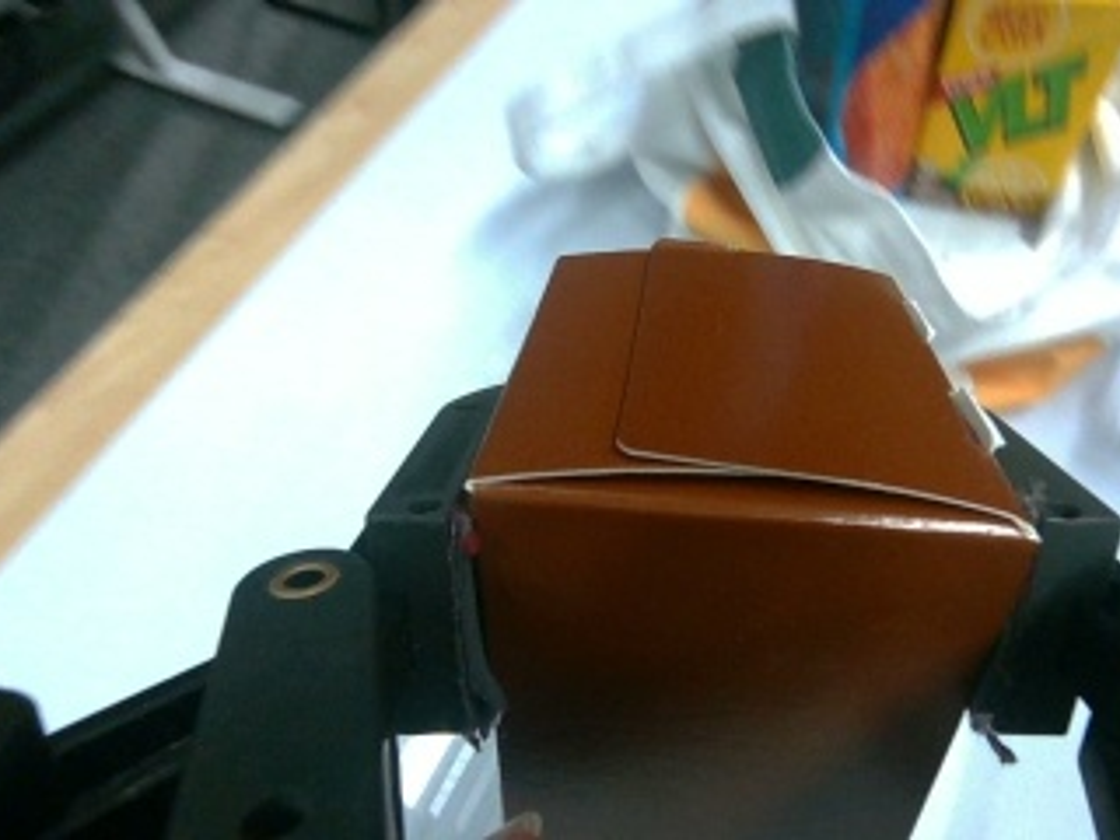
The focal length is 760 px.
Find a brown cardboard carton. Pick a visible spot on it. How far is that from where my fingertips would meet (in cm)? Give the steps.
Where the fingertips would meet: pixel (702, 471), depth ≈ 11.4 cm
Brown cardboard carton: pixel (757, 537), depth ≈ 7.1 cm
Forward = object depth − fingertip depth = 7.1 − 11.4 = -4.3 cm
Right of the fingertips ≈ 0.2 cm
Down from the fingertips ≈ 0.3 cm
Distance = √(forward² + right² + down²) = √((-4.3)² + 0.2² + 0.3²) = 4.3 cm
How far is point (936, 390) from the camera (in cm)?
8.9
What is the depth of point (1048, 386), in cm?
29.3
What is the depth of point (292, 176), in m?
0.452
